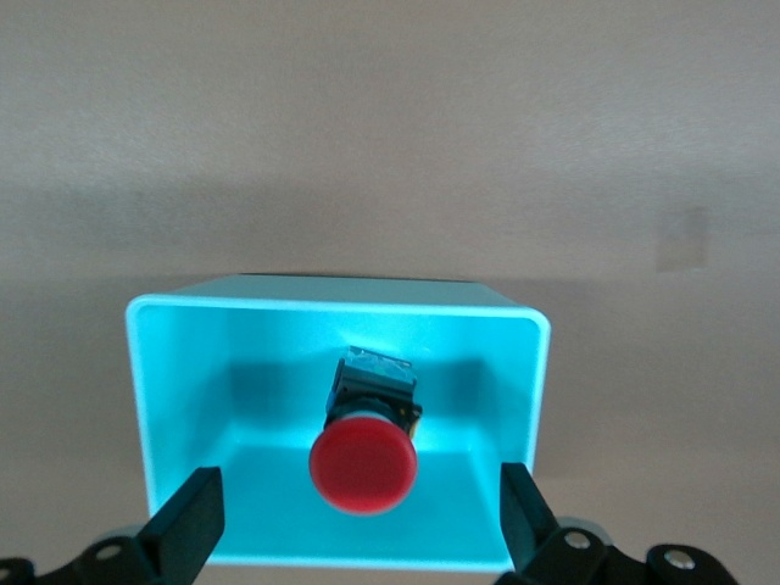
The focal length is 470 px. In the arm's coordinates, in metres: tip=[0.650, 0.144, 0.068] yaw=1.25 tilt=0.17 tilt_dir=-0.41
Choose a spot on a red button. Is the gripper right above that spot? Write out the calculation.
Red button: pixel (363, 461)
Going straight down, the gripper lands at: (364, 476)
Gap right in the picture ≈ 0.001 m
Gap up in the picture ≈ 0.010 m
Picture right, in the arm's axes = (cos(yaw), sin(yaw)) = (cos(1.25), sin(1.25)) = (0.315, 0.949)
Picture up, in the arm's axes = (-sin(yaw), cos(yaw)) = (-0.949, 0.315)
Move = gap right * picture right + gap up * picture up = 0.001 * (0.315, 0.949) + 0.010 * (-0.949, 0.315) = (-0.009, 0.004) m
Goal = tip + move = (0.650, 0.144) + (-0.009, 0.004) = (0.641, 0.148) m
Distance to move = sqrt((-0.009)^2 + 0.004^2) = 0.010 m
Lined up (within 0.02 m)? 0.010 < 0.02, so yes
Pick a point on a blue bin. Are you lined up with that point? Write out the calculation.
Blue bin: pixel (152, 404)
Going straight down, the gripper lands at: (364, 476)
Gap right in the picture ≈ -0.074 m
Gap up in the picture ≈ 0.024 m
Picture right, in the arm's axes = (cos(yaw), sin(yaw)) = (cos(1.25), sin(1.25)) = (0.315, 0.949)
Picture up, in the arm's axes = (-sin(yaw), cos(yaw)) = (-0.949, 0.315)
Move = gap right * picture right + gap up * picture up = -0.074 * (0.315, 0.949) + 0.024 * (-0.949, 0.315) = (-0.046, -0.063) m
Goal = tip + move = (0.650, 0.144) + (-0.046, -0.063) = (0.604, 0.081) m
Distance to move = sqrt((-0.046)^2 + (-0.063)^2) = 0.078 m
Lined up (within 0.02 m)? 0.078 >= 0.02, so no
